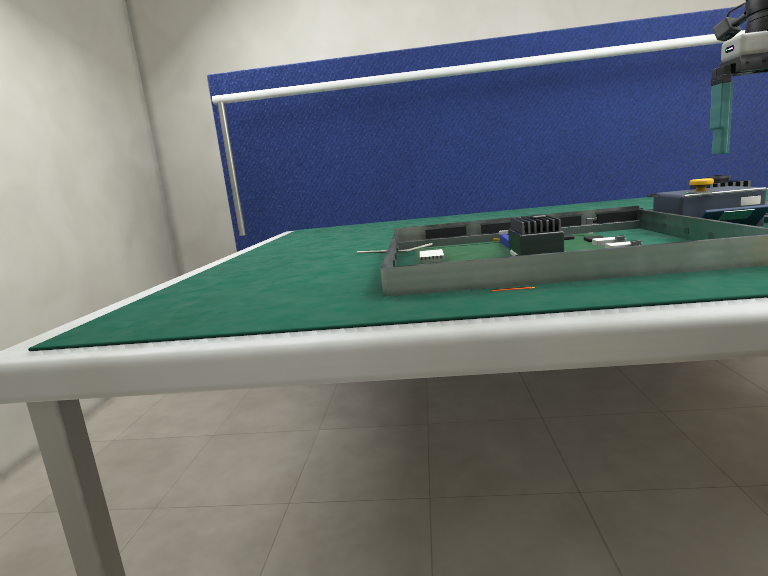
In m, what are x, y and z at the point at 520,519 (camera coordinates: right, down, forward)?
(0.361, 0.612, 1.249)

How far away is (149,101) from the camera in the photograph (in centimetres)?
282.6

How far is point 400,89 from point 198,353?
5.890 ft

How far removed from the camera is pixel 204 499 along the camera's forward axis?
1.466 meters

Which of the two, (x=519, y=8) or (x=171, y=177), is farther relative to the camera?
(x=171, y=177)

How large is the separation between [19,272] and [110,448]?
78.0 cm

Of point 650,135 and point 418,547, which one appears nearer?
point 418,547

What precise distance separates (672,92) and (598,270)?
5.785 ft

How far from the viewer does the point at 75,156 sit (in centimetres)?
221.4

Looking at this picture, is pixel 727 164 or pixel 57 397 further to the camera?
pixel 727 164

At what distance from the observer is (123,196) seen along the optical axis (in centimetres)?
254.6

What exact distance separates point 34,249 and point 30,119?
0.548 meters

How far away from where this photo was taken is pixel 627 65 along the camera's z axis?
200.0cm

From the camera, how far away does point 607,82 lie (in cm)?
202.1

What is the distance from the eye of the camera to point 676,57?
1980 mm

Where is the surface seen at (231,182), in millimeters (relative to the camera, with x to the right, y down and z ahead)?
(-693, -480, 2146)

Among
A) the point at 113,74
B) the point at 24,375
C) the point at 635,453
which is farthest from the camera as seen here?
the point at 113,74

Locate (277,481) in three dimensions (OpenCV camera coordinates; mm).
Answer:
(-343, 622, 1519)

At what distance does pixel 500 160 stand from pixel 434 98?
402 mm

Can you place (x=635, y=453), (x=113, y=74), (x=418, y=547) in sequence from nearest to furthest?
(x=418, y=547)
(x=635, y=453)
(x=113, y=74)

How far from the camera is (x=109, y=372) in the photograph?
0.616 meters

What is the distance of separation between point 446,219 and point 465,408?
756mm

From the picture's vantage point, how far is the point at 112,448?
1.833 metres
